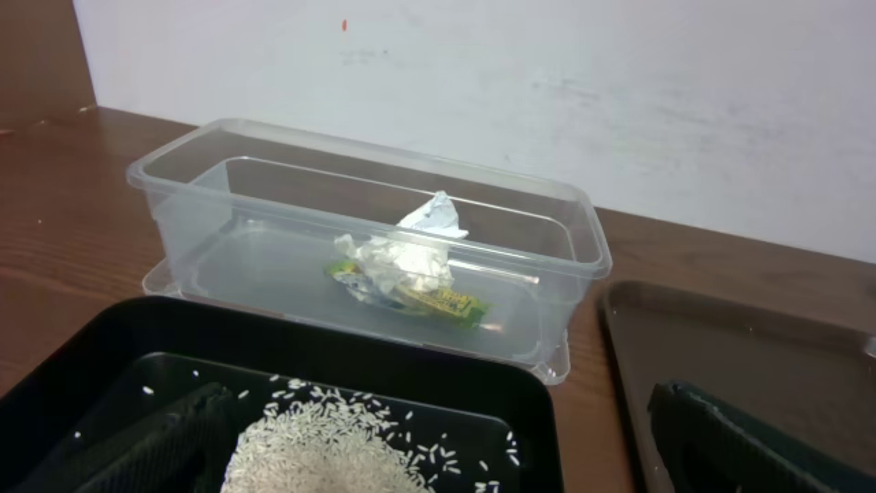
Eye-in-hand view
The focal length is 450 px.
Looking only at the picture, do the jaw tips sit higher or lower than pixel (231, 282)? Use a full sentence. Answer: The jaw tips are lower in the picture.
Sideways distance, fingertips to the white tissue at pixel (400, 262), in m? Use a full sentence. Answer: The lateral offset of the white tissue at pixel (400, 262) from the gripper fingertips is 0.026 meters to the left.
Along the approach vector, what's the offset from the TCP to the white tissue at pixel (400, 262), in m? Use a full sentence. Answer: In the pointing direction, the distance still to close between the jaws and the white tissue at pixel (400, 262) is 0.180 meters.
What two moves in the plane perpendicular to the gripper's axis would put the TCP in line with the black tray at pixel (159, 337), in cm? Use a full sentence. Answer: The gripper should go 18.0 centimeters to the left and 10.4 centimeters down.
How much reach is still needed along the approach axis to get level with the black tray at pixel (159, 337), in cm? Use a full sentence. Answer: Along the gripper's pointing direction, the black tray at pixel (159, 337) lies ahead of the fingertips by 15.7 centimeters.
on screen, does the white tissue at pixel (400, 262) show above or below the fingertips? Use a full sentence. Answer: The white tissue at pixel (400, 262) appears above the fingertips in the frame.
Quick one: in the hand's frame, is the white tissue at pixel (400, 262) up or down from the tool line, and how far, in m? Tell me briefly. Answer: Shift 0.061 meters down.
